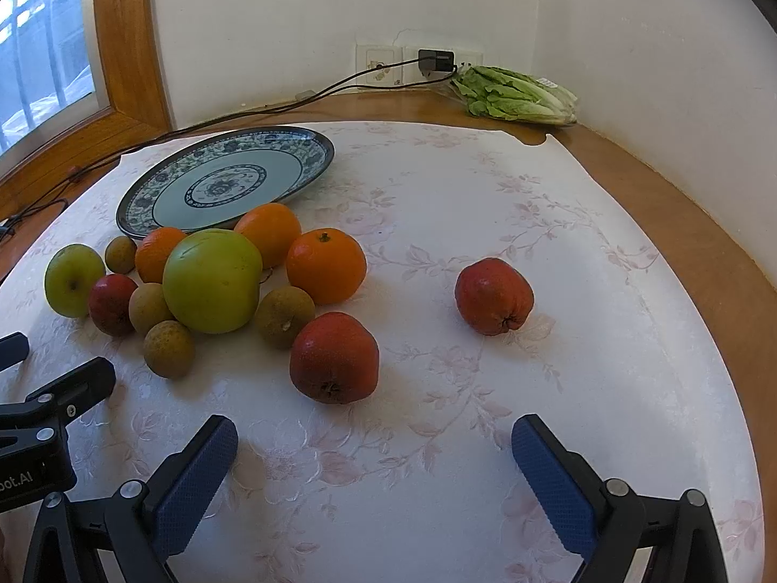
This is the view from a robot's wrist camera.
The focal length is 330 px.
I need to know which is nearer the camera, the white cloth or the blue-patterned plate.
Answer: The white cloth
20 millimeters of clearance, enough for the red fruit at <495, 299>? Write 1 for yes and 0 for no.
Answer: 0
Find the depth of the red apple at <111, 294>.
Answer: Around 122 millimeters
